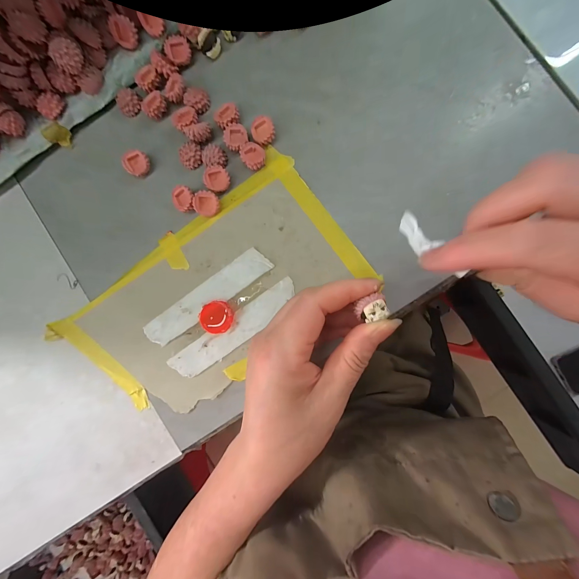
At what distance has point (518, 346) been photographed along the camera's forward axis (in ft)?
1.213

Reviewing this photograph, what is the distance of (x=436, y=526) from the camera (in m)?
0.135

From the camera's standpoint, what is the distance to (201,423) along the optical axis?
0.695ft

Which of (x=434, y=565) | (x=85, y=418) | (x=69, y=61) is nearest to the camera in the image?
(x=434, y=565)

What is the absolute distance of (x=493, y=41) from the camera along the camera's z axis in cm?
19.1

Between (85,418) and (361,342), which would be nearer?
(361,342)

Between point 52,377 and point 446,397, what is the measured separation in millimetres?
405

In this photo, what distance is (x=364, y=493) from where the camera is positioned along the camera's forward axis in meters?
0.147

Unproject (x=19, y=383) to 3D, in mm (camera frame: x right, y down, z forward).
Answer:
(-243, 85, 228)

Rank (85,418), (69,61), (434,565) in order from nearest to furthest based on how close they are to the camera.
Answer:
(434,565) < (69,61) < (85,418)

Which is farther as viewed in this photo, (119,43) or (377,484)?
(119,43)

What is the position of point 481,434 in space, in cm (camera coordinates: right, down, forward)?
(13.6, 10.2, 17.9)

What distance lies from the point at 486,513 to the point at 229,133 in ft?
0.969

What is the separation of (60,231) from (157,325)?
127mm

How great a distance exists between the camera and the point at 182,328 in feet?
0.689

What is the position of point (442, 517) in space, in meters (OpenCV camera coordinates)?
(0.084, 0.125, 0.139)

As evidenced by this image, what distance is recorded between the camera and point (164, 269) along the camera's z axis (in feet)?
0.698

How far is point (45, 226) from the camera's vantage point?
22.6cm

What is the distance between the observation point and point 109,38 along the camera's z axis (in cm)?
20.1

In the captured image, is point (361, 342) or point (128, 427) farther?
point (128, 427)

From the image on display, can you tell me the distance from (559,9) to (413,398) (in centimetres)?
35.5

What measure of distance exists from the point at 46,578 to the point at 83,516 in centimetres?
60.2

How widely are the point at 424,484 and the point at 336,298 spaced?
0.418 feet
